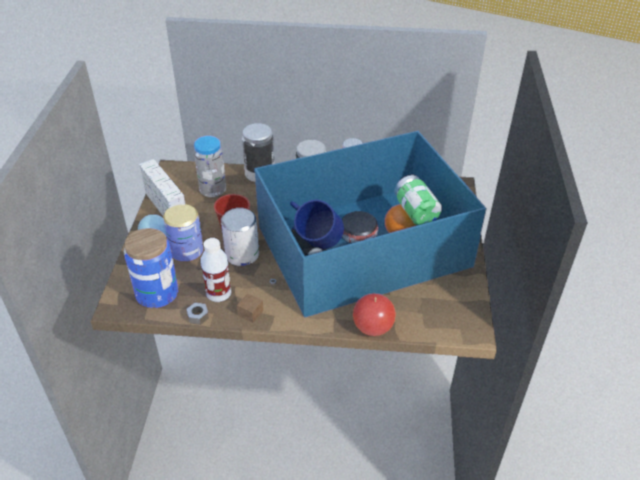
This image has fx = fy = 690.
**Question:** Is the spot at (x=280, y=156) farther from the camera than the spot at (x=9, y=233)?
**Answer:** yes

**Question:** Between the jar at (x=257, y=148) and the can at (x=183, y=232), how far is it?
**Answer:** 0.31 m

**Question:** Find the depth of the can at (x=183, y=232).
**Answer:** 1.46 m

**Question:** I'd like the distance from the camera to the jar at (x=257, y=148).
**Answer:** 1.65 m

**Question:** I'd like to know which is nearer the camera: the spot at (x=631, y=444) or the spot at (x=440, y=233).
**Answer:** the spot at (x=440, y=233)

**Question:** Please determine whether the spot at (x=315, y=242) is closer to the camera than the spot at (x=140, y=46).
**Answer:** yes

